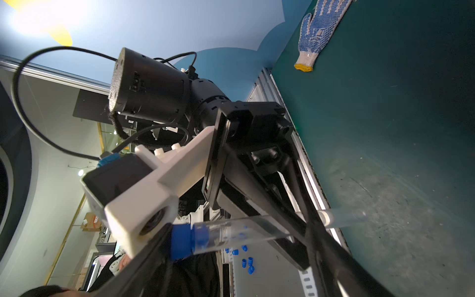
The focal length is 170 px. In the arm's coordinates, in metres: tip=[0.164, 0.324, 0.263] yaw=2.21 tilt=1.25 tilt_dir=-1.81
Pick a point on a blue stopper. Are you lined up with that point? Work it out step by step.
Blue stopper: at (184, 241)
Where the gripper would land, going straight down: (253, 232)
Gap right in the image ≈ -0.012 m
Gap up in the image ≈ -0.004 m
Image right, in the arm's axes = (cos(yaw), sin(yaw)) = (cos(2.21), sin(2.21)) = (-0.597, 0.803)
Image up, in the arm's axes = (-sin(yaw), cos(yaw)) = (-0.803, -0.597)
Move = gap right × image right + gap up × image up = -0.012 × (-0.597, 0.803) + (-0.004) × (-0.803, -0.597) = (0.010, -0.007) m
New position = tip + move = (0.164, 0.324) + (0.010, -0.007) = (0.174, 0.317) m
Length of the move = √(0.010² + (-0.007)²) = 0.012 m
Lined up (within 0.02 m)? 0.012 < 0.02, so yes
